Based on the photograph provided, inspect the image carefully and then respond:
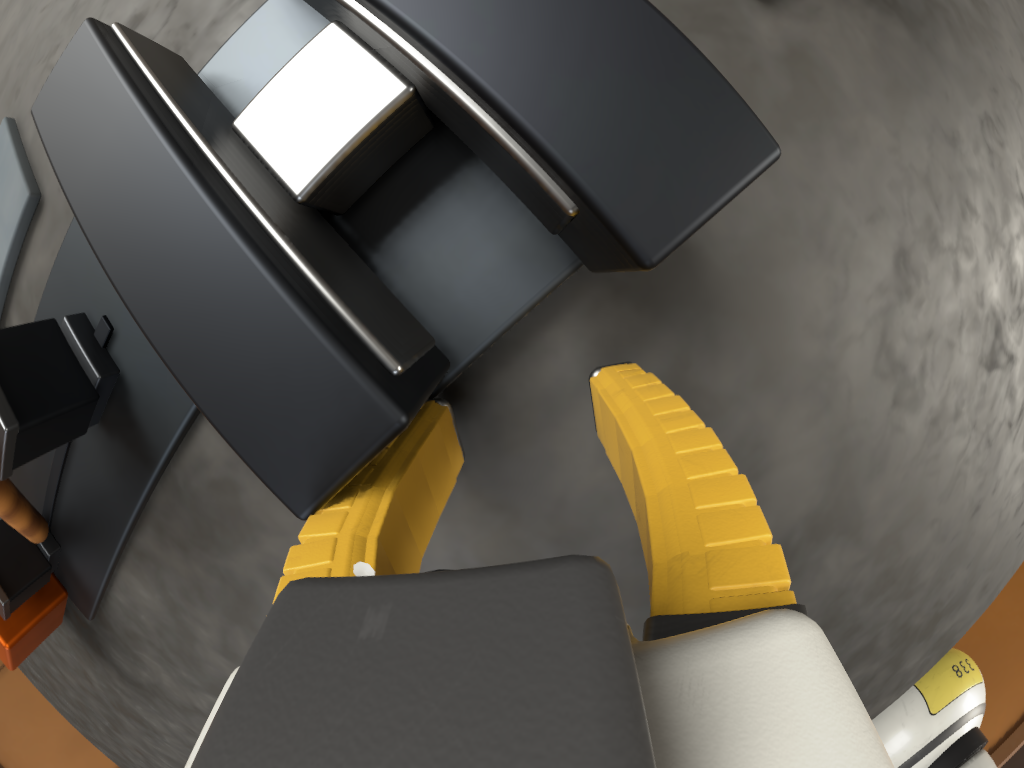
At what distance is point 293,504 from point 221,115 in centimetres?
13.9

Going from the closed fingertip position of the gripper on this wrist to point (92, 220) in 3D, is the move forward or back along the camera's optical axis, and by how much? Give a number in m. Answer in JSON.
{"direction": "back", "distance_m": 0.086}

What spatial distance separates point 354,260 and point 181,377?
0.066m

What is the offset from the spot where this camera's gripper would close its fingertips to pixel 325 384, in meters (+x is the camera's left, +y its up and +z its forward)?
(0.047, 0.014, -0.074)

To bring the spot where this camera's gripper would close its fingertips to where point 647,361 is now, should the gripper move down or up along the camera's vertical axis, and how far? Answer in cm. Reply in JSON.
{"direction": "up", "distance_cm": 2.3}

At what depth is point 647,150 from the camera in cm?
8.1

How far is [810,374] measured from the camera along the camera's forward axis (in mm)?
184

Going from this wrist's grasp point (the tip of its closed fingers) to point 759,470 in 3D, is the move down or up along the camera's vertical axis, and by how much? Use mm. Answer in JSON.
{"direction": "down", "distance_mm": 30}

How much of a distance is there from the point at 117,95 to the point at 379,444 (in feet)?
0.453

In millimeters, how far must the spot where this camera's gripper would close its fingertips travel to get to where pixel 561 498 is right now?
54

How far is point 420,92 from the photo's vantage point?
0.373ft

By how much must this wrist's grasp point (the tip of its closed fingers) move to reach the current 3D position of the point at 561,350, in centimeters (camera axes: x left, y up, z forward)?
(-1.6, 2.8, 1.4)

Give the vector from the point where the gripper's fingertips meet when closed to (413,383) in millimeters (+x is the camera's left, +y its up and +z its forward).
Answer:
(31, 14, -55)

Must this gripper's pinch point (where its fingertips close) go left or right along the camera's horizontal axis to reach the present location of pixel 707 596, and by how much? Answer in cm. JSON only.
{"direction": "right", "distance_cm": 2.6}

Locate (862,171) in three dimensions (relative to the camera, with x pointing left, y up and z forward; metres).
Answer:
(-0.182, 0.110, 0.158)

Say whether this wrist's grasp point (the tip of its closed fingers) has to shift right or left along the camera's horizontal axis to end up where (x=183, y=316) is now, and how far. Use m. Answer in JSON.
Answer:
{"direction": "left", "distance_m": 0.090}

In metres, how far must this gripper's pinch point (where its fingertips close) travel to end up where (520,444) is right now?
0.028

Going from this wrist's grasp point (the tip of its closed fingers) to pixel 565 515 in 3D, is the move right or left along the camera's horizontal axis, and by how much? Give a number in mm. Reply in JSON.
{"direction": "right", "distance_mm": 21}

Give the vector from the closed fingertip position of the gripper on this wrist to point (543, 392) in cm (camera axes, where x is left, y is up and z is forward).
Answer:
(-0.9, 1.0, 1.9)

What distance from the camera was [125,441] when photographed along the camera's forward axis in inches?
7.44
